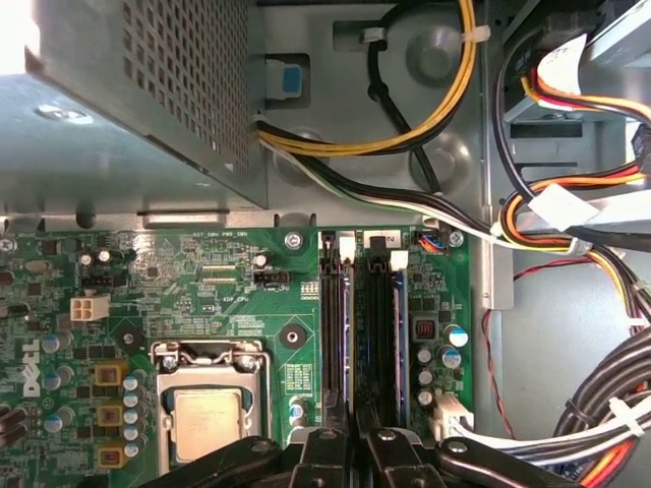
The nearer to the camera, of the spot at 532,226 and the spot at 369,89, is the spot at 532,226.
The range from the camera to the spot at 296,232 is 182 mm.
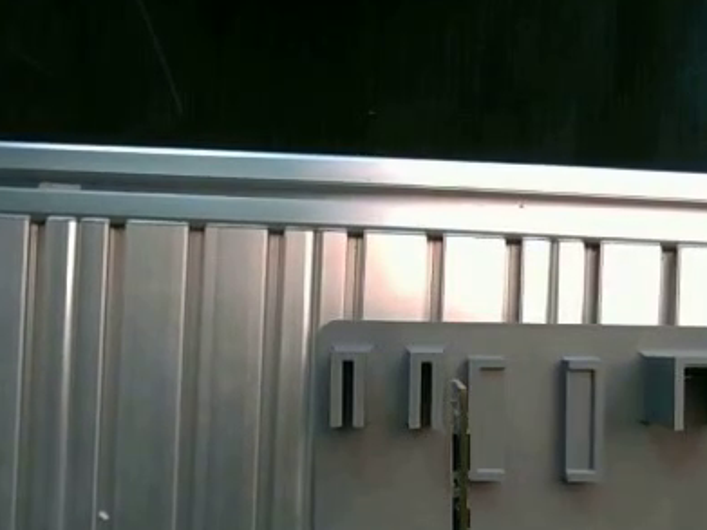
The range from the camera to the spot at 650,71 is 1174 mm.
